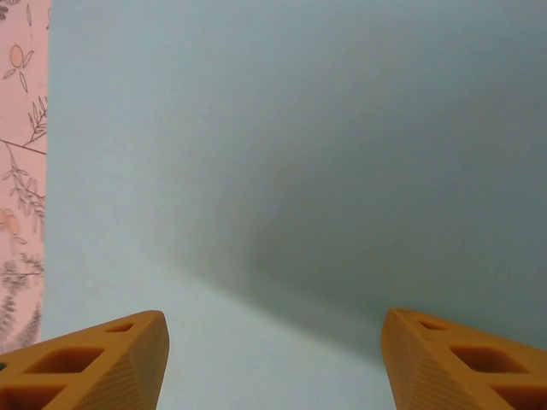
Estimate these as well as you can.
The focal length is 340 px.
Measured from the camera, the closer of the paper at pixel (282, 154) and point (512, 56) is point (512, 56).
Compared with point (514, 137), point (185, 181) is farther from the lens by 4 cm.
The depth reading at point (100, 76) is 13 cm.
